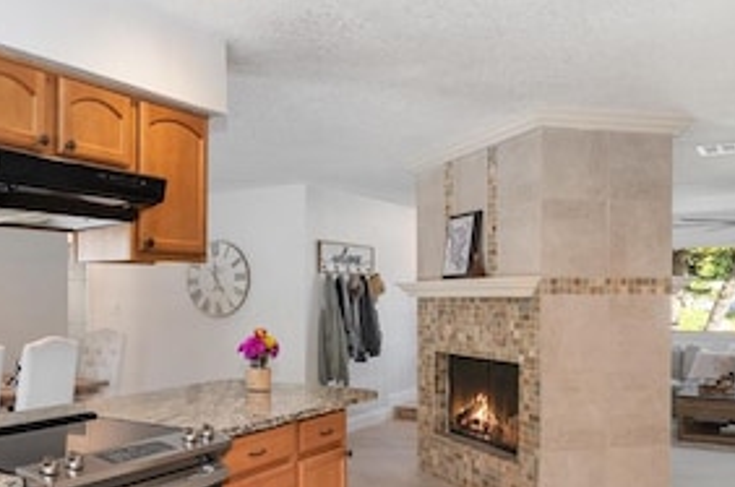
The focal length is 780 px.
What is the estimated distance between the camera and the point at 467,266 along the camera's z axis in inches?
207

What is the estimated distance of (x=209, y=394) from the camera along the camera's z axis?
333cm

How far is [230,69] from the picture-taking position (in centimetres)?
359

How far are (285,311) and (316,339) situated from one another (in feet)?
1.25

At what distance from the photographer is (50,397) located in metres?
3.63

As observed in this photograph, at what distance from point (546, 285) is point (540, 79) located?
1.21m

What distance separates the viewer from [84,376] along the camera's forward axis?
5.38 m

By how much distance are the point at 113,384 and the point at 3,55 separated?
12.5ft

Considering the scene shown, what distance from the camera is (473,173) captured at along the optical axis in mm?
5395

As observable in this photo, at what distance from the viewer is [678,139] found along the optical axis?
5625mm

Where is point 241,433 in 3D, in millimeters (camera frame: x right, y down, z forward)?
(-437, 656, 2603)

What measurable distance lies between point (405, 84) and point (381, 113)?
22.6 inches

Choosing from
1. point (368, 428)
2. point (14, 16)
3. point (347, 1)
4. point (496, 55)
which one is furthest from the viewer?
point (368, 428)

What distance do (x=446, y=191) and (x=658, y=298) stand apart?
150cm

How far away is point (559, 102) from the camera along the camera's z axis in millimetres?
4558

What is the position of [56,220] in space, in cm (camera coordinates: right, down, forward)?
(-110, -9, 260)

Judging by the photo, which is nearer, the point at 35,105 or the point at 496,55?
the point at 35,105

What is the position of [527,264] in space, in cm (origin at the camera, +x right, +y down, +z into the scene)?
(87, 14, 480)

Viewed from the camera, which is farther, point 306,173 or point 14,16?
point 306,173

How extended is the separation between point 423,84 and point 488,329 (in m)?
1.77

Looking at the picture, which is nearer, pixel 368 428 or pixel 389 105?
pixel 389 105

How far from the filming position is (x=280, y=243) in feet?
23.0

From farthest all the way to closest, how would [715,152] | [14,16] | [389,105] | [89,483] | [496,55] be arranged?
[715,152]
[389,105]
[496,55]
[14,16]
[89,483]
